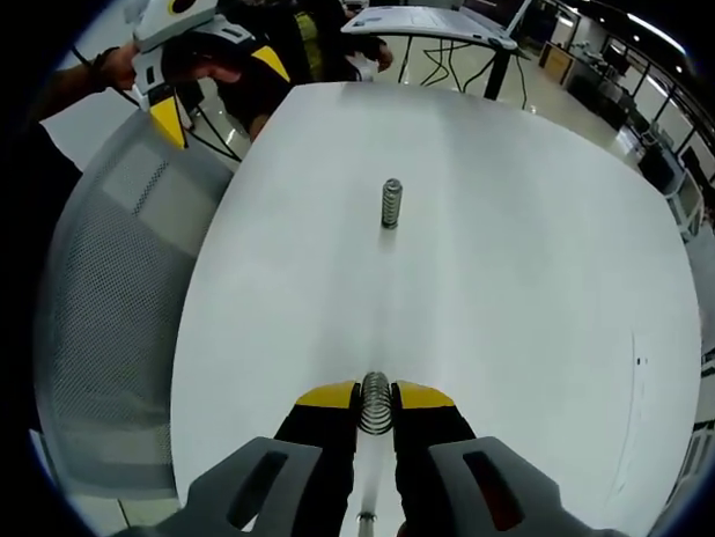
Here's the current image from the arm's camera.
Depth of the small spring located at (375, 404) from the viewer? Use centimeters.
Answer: 9.9 centimeters
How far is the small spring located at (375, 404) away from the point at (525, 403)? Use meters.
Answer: 0.166 meters
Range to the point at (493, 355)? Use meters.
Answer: 0.179 meters
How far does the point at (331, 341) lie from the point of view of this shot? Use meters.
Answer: 0.195 meters
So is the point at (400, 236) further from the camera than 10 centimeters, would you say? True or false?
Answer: true
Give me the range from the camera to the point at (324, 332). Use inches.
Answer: 7.8 inches
